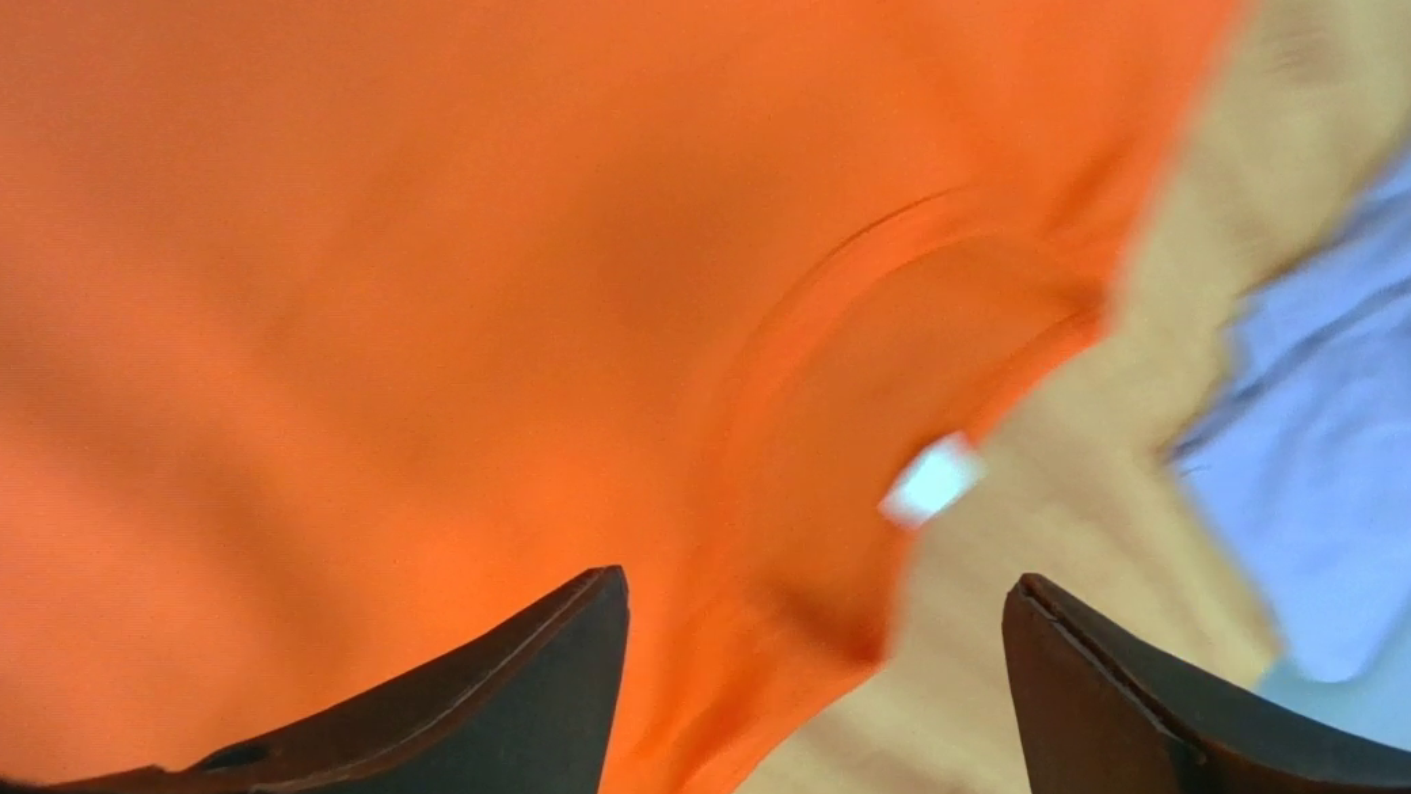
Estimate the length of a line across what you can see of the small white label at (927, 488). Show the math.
Physical span ≈ 3.8 cm
Endpoints: (895, 521), (970, 445)
Span in pixels = √((970 − 895)² + (521 − 445)²) = 107 px
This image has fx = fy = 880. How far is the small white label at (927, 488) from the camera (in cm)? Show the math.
Depth = focal length × physical span / span in pixels = 880 × 3.8 / 107 = 31.3 cm
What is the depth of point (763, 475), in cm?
27.1
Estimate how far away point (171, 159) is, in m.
0.18
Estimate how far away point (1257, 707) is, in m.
0.09
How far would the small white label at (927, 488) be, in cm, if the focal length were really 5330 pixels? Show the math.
Depth = focal length × physical span / span in pixels = 5330 × 3.8 / 107 = 189.3 cm
